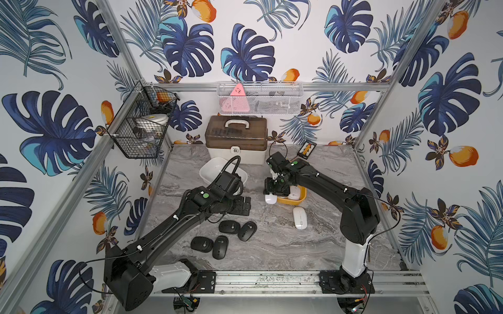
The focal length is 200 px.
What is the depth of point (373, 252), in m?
0.833
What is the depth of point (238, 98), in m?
0.943
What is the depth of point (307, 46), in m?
0.829
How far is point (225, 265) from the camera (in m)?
0.804
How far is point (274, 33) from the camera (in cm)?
78.7
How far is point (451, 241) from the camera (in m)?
0.659
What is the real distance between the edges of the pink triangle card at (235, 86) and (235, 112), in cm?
11.9
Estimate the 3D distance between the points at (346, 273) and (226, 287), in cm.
44.2
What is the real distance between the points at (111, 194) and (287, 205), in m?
0.761
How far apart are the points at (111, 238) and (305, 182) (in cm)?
76.5
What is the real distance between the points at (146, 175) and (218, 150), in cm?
40.2
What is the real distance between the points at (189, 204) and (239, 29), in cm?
70.3
